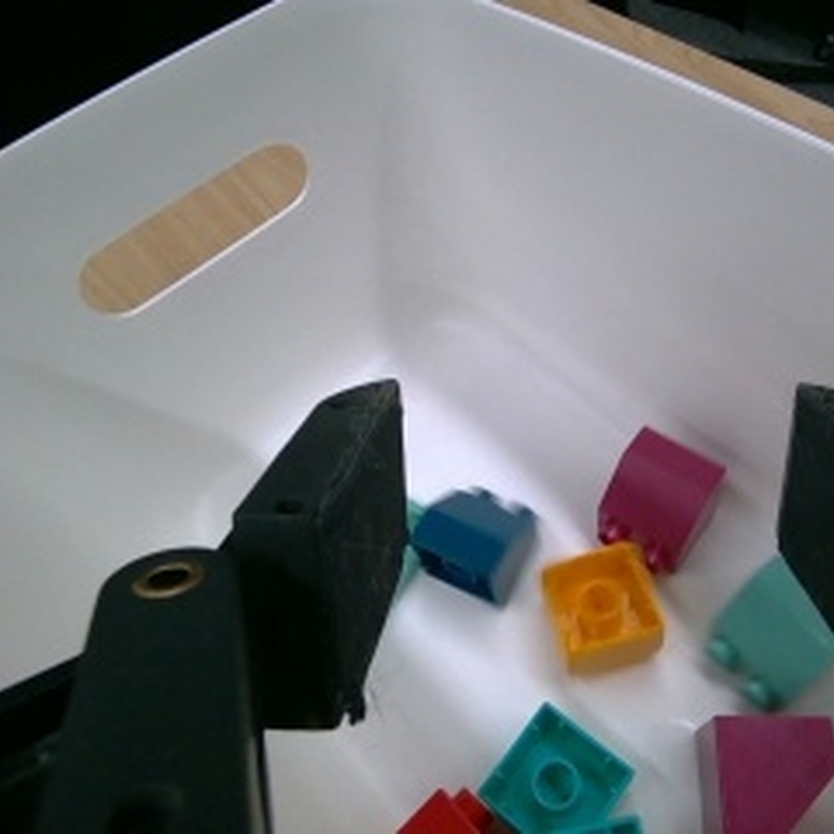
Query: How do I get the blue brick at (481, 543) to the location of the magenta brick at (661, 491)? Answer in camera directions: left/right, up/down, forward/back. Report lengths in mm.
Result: Right by 59 millimeters, up by 17 millimeters, back by 4 millimeters.
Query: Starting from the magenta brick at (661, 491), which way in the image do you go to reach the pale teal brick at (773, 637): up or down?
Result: Down.
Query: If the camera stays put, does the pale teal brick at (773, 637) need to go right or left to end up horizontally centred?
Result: Left.
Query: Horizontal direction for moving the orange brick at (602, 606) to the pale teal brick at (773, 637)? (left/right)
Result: Right.
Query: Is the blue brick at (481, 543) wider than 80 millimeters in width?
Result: No.
